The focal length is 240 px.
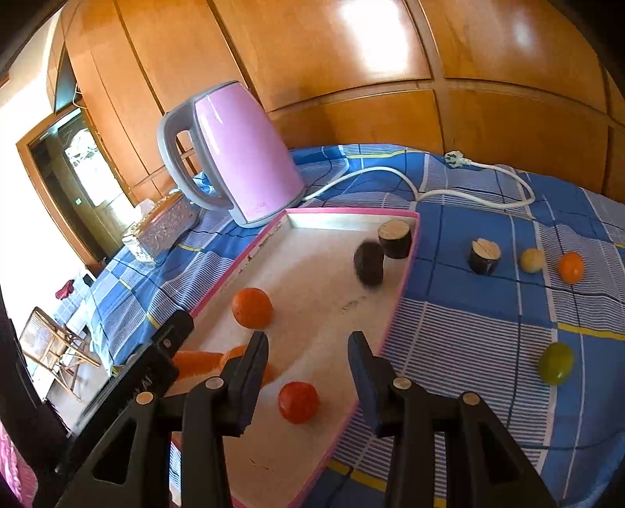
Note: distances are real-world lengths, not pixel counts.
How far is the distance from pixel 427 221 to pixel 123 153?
1337 millimetres

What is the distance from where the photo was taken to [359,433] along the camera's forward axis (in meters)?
0.126

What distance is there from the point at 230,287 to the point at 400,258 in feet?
0.630

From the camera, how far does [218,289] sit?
25.5 cm

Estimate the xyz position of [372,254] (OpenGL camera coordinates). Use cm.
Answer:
(5.2, 0.0, -20.5)

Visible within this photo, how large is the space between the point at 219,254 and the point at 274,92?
372mm

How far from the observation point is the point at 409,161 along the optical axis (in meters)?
0.383

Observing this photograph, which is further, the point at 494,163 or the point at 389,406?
the point at 494,163

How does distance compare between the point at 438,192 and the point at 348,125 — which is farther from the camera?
the point at 348,125

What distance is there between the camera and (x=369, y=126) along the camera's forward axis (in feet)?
1.362

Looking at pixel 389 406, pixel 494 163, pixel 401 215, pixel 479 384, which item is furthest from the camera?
pixel 494 163

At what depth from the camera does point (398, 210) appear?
0.249 m

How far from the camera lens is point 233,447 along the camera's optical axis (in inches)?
5.24

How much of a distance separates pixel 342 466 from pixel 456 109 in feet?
1.632

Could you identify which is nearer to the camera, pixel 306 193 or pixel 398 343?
pixel 398 343

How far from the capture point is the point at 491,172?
0.957 feet

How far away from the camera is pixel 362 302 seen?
20.9cm

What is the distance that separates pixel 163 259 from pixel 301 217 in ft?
1.143

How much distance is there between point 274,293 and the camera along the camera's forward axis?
25.5cm

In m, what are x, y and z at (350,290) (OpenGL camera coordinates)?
(0.037, -0.035, -0.225)

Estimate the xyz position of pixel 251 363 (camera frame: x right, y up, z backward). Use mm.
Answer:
(-24, -42, -84)

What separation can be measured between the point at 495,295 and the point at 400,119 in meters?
0.351

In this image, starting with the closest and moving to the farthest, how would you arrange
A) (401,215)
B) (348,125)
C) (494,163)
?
(401,215)
(494,163)
(348,125)
